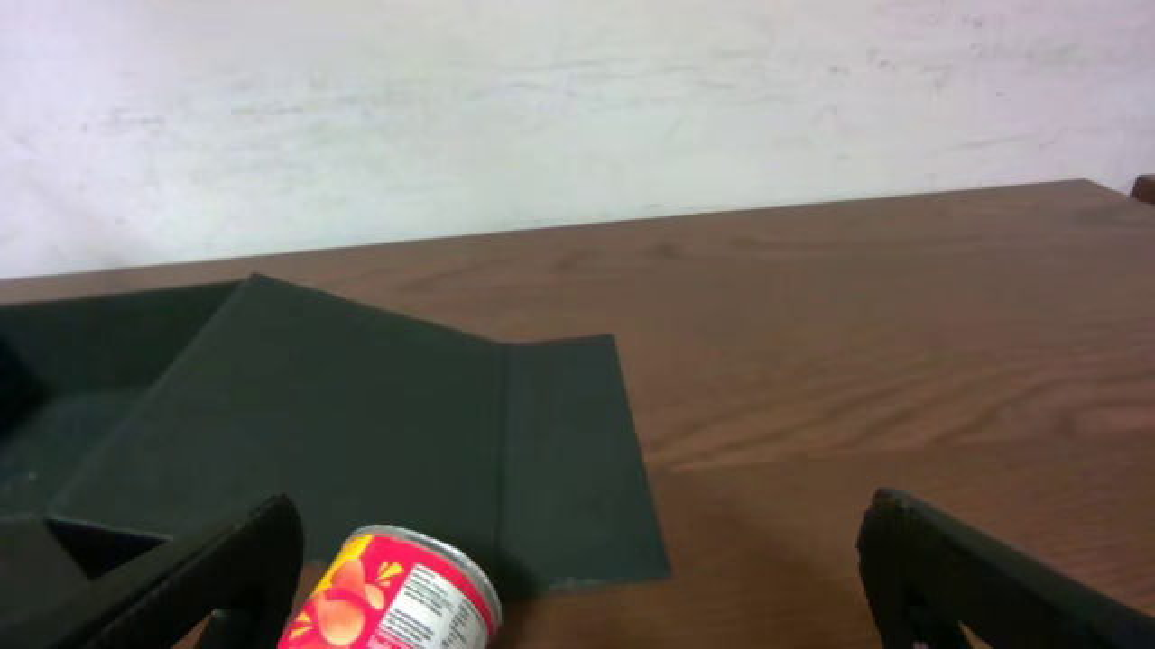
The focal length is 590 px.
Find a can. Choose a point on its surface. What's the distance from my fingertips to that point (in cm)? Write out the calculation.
Where the fingertips would meet: pixel (571, 537), depth ≈ 9.5 cm
Can: pixel (403, 595), depth ≈ 19.1 cm
Ahead = object depth - fingertip depth = 19.1 - 9.5 = 9.6 cm
Right of the fingertips ≈ -5.5 cm
Down from the fingertips ≈ 5.5 cm
Straight-line distance = √(ahead² + right² + down²) = √(9.6² + (-5.5)² + 5.5²) = 12.4 cm
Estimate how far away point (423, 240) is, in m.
0.61
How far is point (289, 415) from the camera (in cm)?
29.7
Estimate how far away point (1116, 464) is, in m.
0.29
